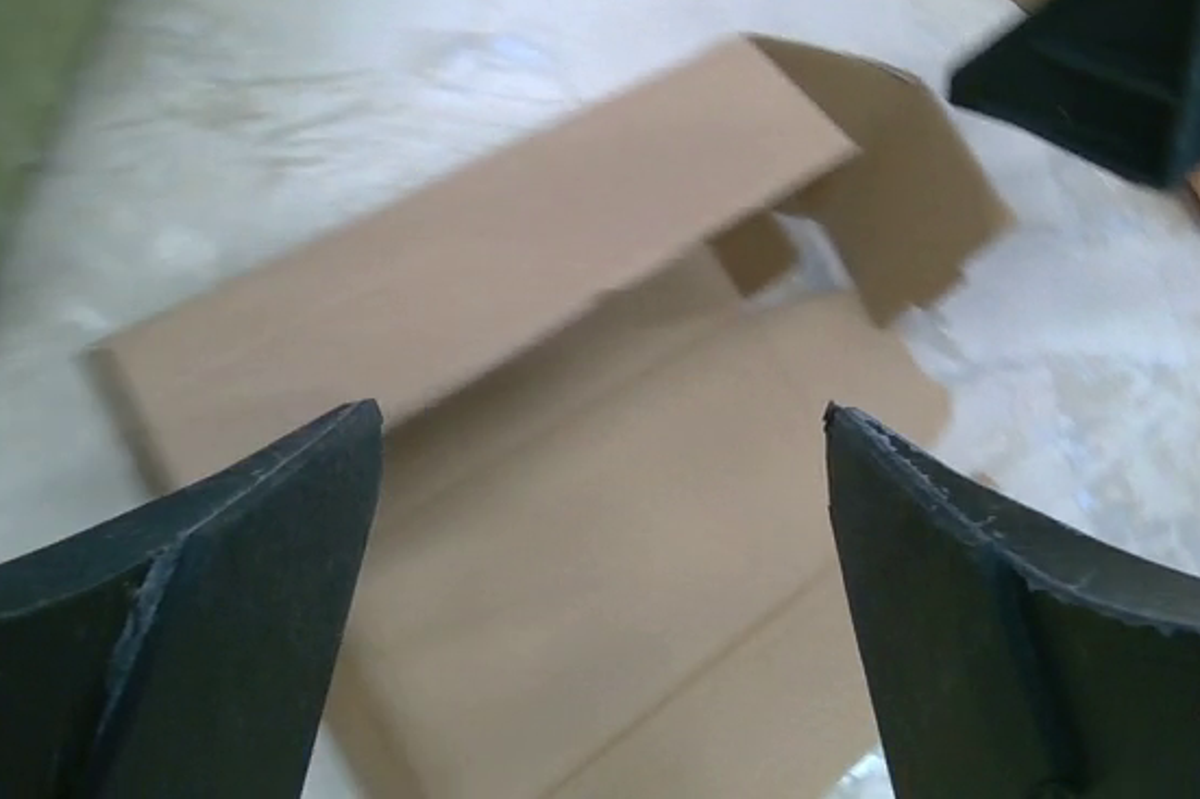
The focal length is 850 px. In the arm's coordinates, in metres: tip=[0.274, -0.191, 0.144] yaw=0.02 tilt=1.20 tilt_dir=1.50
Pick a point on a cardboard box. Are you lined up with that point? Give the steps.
Cardboard box: at (602, 612)
Spot straight below the gripper: (518, 499)
Gap right in the picture ≈ 0.028 m
Gap up in the picture ≈ -0.035 m
Picture right, in the arm's axes = (cos(yaw), sin(yaw)) = (cos(0.02), sin(0.02)) = (1.000, 0.020)
Picture up, in the arm's axes = (-sin(yaw), cos(yaw)) = (-0.020, 1.000)
Move = gap right × picture right + gap up × picture up = 0.028 × (1.000, 0.020) + (-0.035) × (-0.020, 1.000) = (0.029, -0.034) m
Target = tip + move = (0.274, -0.191) + (0.029, -0.034) = (0.303, -0.225) m
Length of the move = √(0.029² + (-0.034)²) = 0.045 m
Lined up (within 0.02 m)? 0.045 ≥ 0.02, so no
